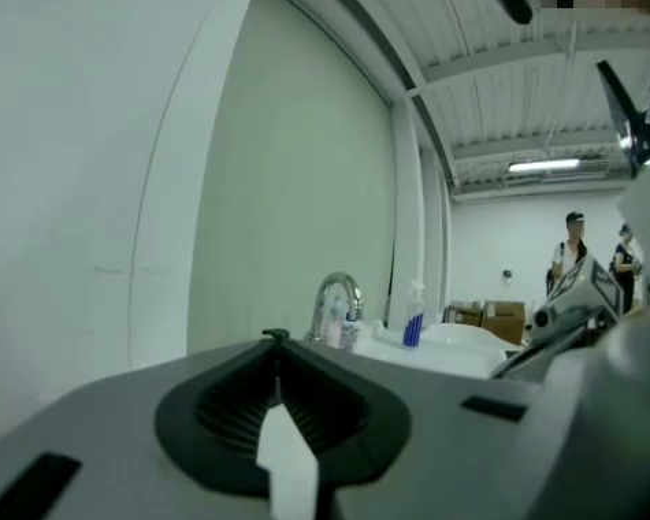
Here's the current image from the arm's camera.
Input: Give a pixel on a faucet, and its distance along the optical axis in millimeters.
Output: [320, 305], 454 mm
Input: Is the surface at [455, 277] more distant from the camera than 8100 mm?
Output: No
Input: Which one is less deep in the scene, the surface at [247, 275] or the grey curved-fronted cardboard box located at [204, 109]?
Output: No grey curved-fronted cardboard box in this image
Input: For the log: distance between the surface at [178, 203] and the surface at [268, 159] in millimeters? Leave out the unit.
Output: 433
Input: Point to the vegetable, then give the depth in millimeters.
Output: Not in frame
